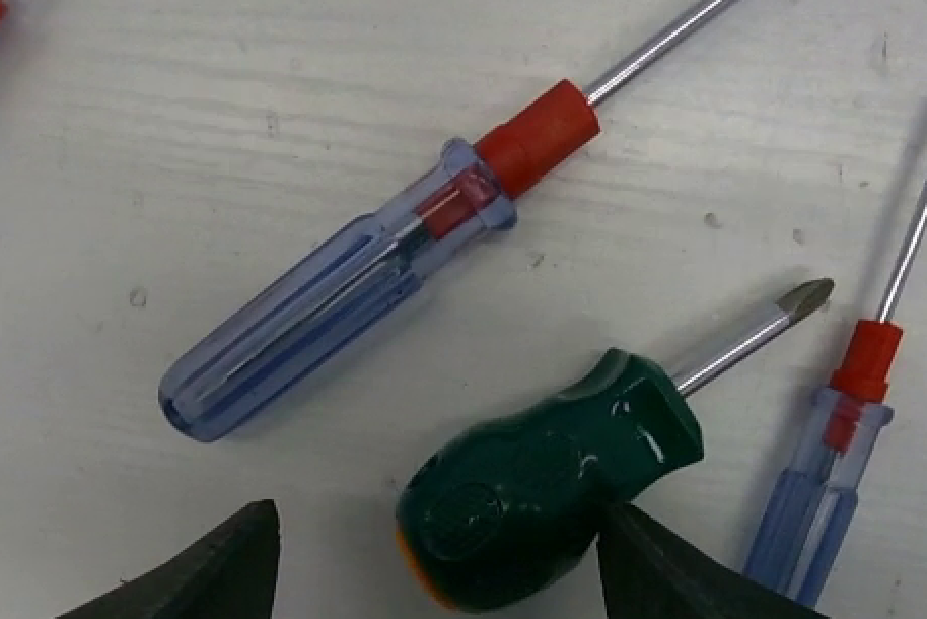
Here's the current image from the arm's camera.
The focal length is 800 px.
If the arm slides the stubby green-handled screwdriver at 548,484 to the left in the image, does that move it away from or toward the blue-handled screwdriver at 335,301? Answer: toward
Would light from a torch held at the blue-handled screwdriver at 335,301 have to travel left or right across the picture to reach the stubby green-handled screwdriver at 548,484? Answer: right
